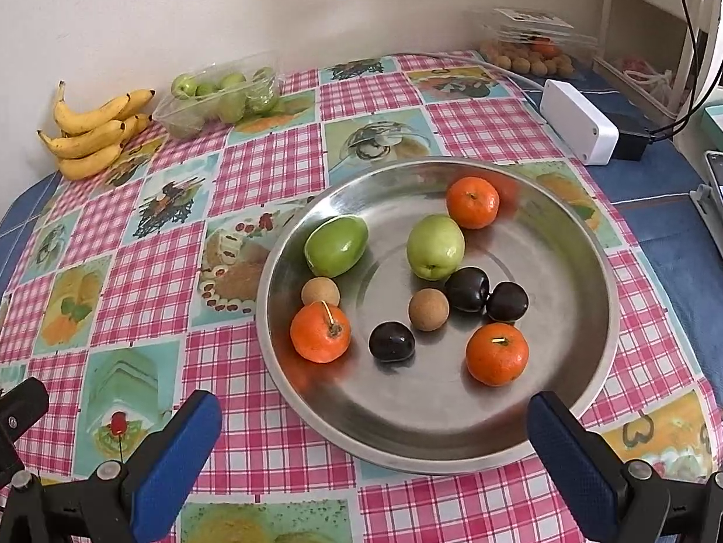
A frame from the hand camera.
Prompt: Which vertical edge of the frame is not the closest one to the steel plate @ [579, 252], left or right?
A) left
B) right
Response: A

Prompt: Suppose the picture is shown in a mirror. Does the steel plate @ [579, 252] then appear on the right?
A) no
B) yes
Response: A

